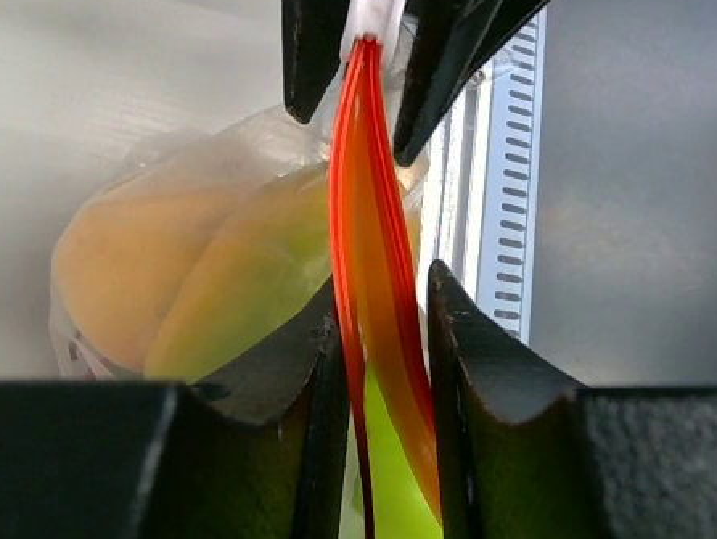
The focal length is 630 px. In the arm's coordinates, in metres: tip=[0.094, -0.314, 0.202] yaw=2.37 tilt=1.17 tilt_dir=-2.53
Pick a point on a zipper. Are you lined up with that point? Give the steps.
Zipper: pixel (399, 237)
Where the gripper would land if it went straight down: (247, 319)
Gap right in the image ≈ -0.006 m (measured in the arm's xy plane; from this camera angle, the point appears right of the landing spot)
Gap up in the image ≈ 0.005 m
Image right, in the arm's axes = (cos(yaw), sin(yaw)) = (cos(2.37), sin(2.37)) = (-0.717, 0.697)
Image up, in the arm's axes = (-sin(yaw), cos(yaw)) = (-0.697, -0.717)
Move = gap right · image right + gap up · image up = -0.006 · (-0.717, 0.697) + 0.005 · (-0.697, -0.717) = (0.001, -0.008) m
New position = tip + move = (0.094, -0.314) + (0.001, -0.008) = (0.095, -0.322) m
Distance to move = √(0.001² + (-0.008)²) = 0.008 m
Lined up (within 0.02 m)? 0.008 < 0.02, so yes
